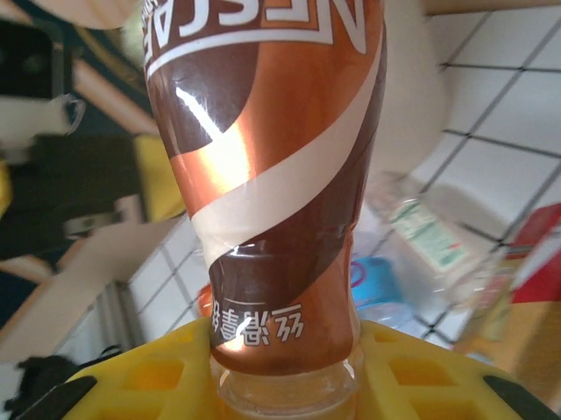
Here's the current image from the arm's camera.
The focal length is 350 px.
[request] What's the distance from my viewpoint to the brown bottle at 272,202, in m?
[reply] The depth is 0.063 meters.
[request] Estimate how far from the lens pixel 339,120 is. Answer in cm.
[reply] It's roughly 6.4 centimeters from the lens.
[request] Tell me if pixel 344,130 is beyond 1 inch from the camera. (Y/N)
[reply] Y
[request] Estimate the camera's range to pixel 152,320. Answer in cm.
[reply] It's roughly 58.0 centimeters from the lens.
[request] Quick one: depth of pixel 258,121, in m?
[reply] It's 0.060 meters away.
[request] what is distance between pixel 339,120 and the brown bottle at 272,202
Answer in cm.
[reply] approx 2.0 centimeters
